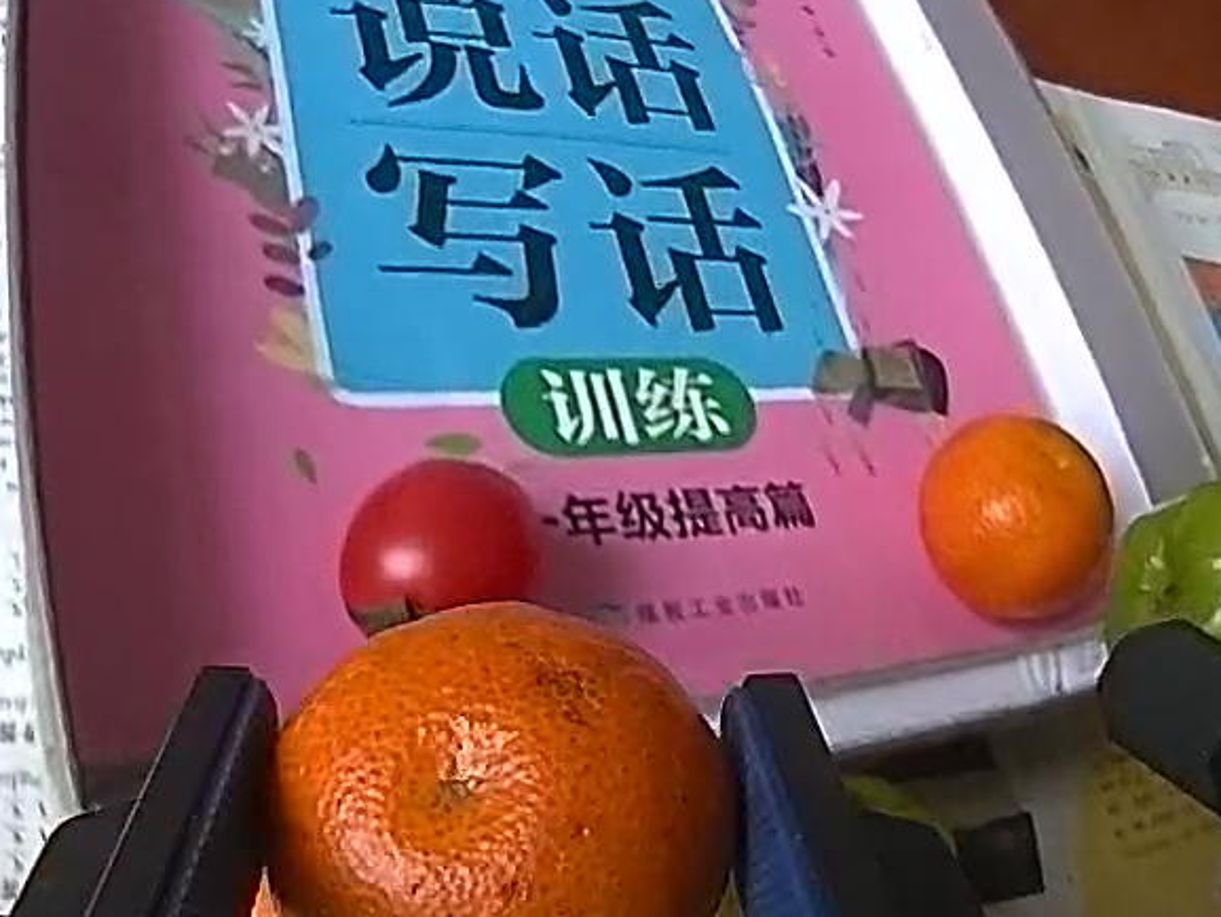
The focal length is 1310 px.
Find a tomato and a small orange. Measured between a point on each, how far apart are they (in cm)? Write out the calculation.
Tomato: pixel (448, 529), depth: about 17.5 cm
Small orange: pixel (1012, 501), depth: about 21.9 cm
Gap in the image plane: about 9.8 cm
Depth gap = 21.9 - 17.5 = 4.4 cm
Total distance = sqrt(gap in the image plane^2 + depth gap^2) = sqrt(9.8^2 + 4.4^2) = 10.7 cm
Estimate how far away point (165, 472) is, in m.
0.191
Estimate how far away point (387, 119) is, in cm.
24.4
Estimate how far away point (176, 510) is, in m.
0.188
